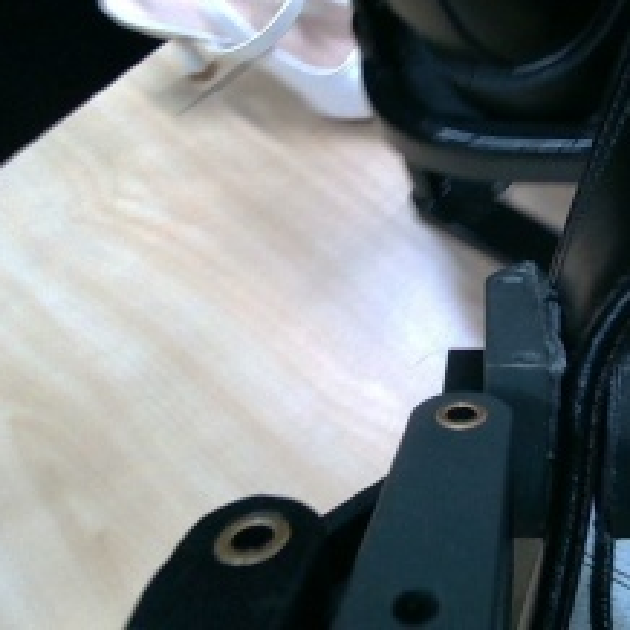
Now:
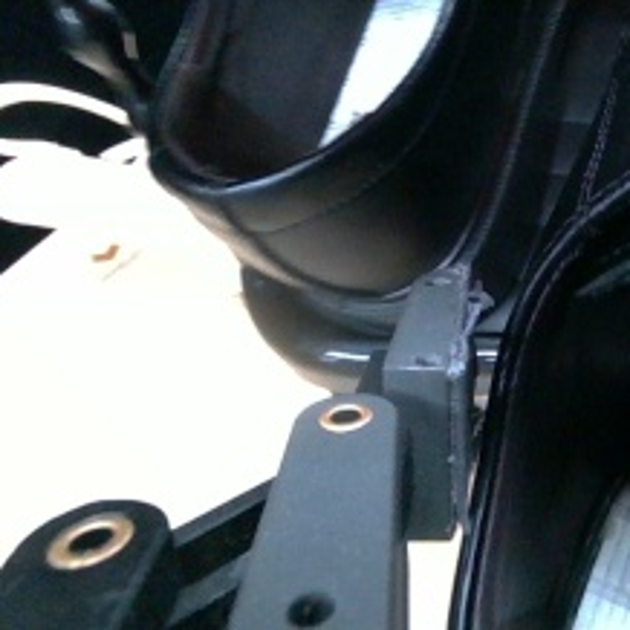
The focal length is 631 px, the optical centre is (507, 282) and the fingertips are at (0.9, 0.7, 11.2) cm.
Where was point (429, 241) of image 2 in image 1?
[549, 24]
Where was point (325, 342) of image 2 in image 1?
[442, 120]
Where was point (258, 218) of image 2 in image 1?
out of view
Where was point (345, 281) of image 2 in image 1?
[489, 42]
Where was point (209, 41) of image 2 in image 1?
out of view
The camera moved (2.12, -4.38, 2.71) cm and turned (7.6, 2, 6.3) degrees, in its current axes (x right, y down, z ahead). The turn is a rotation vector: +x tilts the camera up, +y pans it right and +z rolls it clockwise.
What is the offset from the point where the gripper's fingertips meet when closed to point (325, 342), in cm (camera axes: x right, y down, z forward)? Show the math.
Match in image 1: (442, 120)
Lens distortion: small
With the camera's turn undone = (442, 120) rotated by (-7.6, -2, -6.3) degrees = (409, 215)
Shift in y = 215 - 342 = -127 px
Pixels from centre = 215 - 282 = -67 px
Depth = (focal length * move down - pixels from centre * move ahead) / shift = (631 * (-4.38) - (-67) * 2.71) / (-127) = (-2763.78 - (-181.57)) / (-127) = -2582.21 / (-127) = 20.3 cm
Right of the camera = (x - centre x) * depth / focal length = (325 - 507) * 20.3 / 631 = -5.9 cm
Down from the camera = (y - centre y) * depth / focal length = (342 - 282) * 20.3 / 631 = 1.9 cm
From the fingertips = (right, down, depth) - fingertips = (-5.9, 1.9, 20.3) - (0.9, 0.7, 11.2) = (-6.8, 1.2, 9.1) cm
Between the fingers? no
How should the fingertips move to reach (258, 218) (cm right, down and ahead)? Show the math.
Match in image 1: out of view, so can't triangulate
Estimated depth: about 13.6 cm
Right of the camera = (x - centre x) * depth / focal length = (258 - 507) * 13.6 / 631 = -5.4 cm
Down from the camera = (y - centre y) * depth / focal length = (218 - 282) * 13.6 / 631 = -1.4 cm
From the fingertips = (right, down, depth) - fingertips = (-5.4, -1.4, 13.6) - (0.9, 0.7, 11.2) = (-6.3, -2.1, 2.4) cm
Between the fingers? no
